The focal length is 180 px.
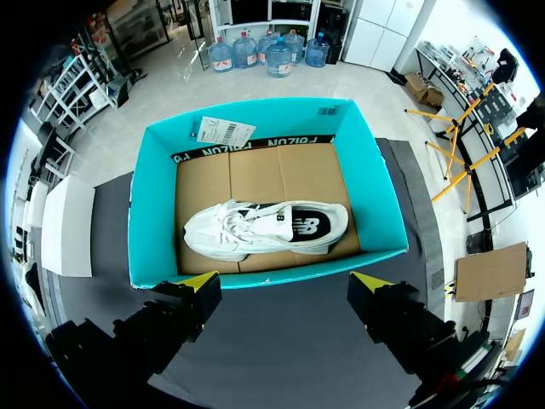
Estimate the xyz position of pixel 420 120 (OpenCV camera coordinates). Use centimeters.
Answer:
(172.5, -114.0, 158.9)

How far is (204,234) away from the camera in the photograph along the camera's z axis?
27.7 cm

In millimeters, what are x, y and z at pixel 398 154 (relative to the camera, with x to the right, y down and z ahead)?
(340, -165, 440)

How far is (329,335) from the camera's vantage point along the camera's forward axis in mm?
302

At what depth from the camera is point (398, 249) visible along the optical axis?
0.219 metres

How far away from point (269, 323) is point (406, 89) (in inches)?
124.74

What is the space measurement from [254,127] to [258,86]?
164.6 cm

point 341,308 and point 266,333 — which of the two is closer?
point 266,333

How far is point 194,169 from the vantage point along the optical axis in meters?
0.375

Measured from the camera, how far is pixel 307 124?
341 mm

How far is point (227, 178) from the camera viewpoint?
1.232 feet

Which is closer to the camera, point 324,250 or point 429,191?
point 324,250

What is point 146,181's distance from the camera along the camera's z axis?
24.6cm

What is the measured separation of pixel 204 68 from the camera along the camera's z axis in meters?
1.605

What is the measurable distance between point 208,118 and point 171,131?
0.083m

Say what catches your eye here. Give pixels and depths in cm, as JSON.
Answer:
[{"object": "paper tag", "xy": [220, 130], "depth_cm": 31.2}]

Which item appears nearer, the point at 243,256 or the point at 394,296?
the point at 394,296

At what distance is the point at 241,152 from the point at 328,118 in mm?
209
